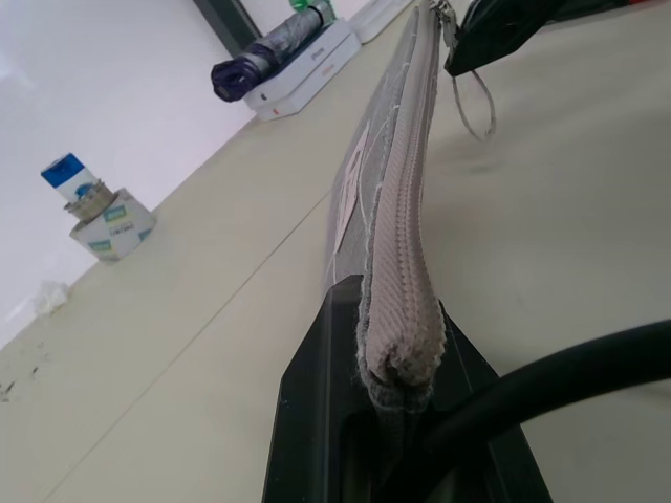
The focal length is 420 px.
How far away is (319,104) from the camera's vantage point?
0.548 m

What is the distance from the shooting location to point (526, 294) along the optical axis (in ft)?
0.546

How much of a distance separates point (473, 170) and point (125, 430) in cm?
27.4

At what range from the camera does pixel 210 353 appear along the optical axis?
0.275 m

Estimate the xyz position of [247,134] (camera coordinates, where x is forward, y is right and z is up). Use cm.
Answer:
(63.9, -13.2, 18.5)

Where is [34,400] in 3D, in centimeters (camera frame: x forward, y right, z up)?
(37.8, -27.6, -13.6)

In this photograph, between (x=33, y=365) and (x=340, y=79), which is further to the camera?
(x=340, y=79)

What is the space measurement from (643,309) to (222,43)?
1000 mm

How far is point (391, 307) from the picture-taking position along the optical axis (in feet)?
0.207

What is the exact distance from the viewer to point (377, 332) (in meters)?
0.062

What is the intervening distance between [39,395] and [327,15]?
626mm

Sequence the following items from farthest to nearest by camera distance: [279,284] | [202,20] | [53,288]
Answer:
[202,20] > [53,288] > [279,284]

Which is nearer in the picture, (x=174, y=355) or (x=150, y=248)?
(x=174, y=355)

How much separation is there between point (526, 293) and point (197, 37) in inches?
38.20

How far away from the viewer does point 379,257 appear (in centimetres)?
7.0

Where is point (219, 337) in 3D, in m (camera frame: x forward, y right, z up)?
(0.283, -0.078, -0.058)

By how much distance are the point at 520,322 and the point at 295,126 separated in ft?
1.457

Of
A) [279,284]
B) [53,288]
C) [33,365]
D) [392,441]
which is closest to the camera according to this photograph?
[392,441]

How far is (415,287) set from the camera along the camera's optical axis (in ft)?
0.211

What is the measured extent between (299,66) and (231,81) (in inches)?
3.73

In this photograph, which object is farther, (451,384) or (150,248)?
(150,248)

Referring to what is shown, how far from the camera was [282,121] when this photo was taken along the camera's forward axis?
0.588 meters

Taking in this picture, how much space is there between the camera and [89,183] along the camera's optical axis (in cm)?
52.0
